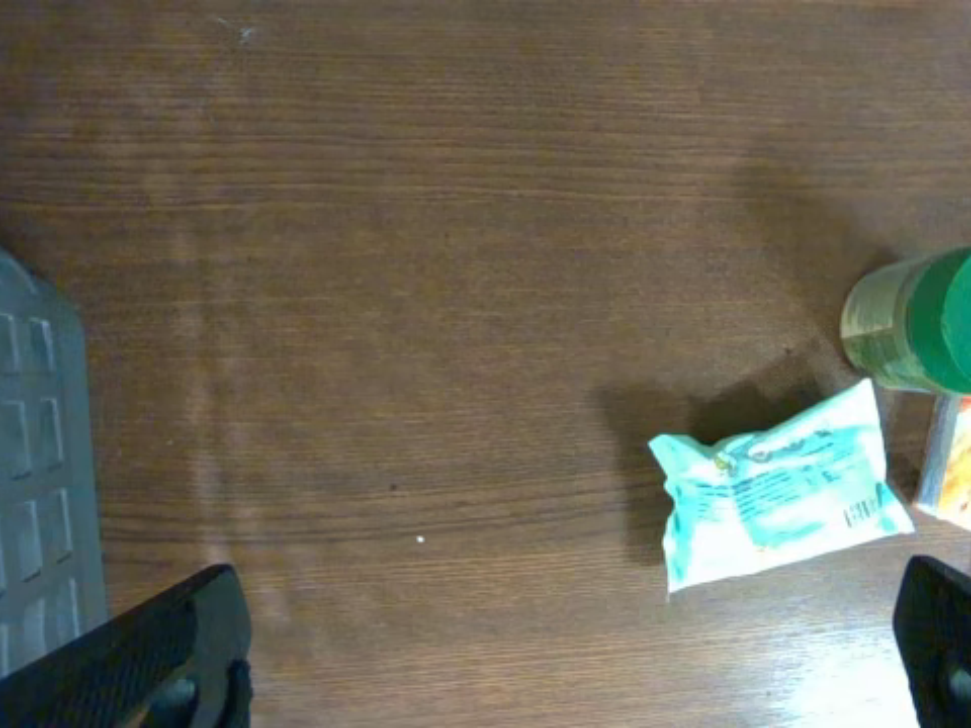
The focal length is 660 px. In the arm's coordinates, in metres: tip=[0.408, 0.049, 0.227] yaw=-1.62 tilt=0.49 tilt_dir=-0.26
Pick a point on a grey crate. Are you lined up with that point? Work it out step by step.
Grey crate: pixel (15, 553)
Where the gripper would land: (520, 442)
Gap right in the picture ≈ -0.182 m
Gap up in the picture ≈ -0.033 m
Picture right, in the arm's axes = (cos(yaw), sin(yaw)) = (cos(-1.62), sin(-1.62)) = (-0.049, -0.999)
Picture up, in the arm's axes = (-sin(yaw), cos(yaw)) = (0.999, -0.049)
Move = gap right × picture right + gap up × picture up = -0.182 × (-0.049, -0.999) + (-0.033) × (0.999, -0.049) = (-0.024, 0.183) m
Target = tip + move = (0.408, 0.049) + (-0.024, 0.183) = (0.384, 0.232) m
Length of the move = √((-0.024)² + 0.183²) = 0.185 m
Lined up (within 0.02 m)? 0.185 ≥ 0.02, so no
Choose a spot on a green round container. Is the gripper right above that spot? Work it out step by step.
Green round container: pixel (963, 316)
Where the gripper would land: (520, 442)
Gap right in the picture ≈ 0.179 m
Gap up in the picture ≈ 0.060 m
Picture right, in the arm's axes = (cos(yaw), sin(yaw)) = (cos(-1.62), sin(-1.62)) = (-0.049, -0.999)
Picture up, in the arm's axes = (-sin(yaw), cos(yaw)) = (0.999, -0.049)
Move = gap right × picture right + gap up × picture up = 0.179 × (-0.049, -0.999) + 0.060 × (0.999, -0.049) = (0.051, -0.182) m
Target = tip + move = (0.408, 0.049) + (0.051, -0.182) = (0.459, -0.133) m
Length of the move = √(0.051² + (-0.182)²) = 0.189 m
Lined up (within 0.02 m)? 0.189 ≥ 0.02, so no
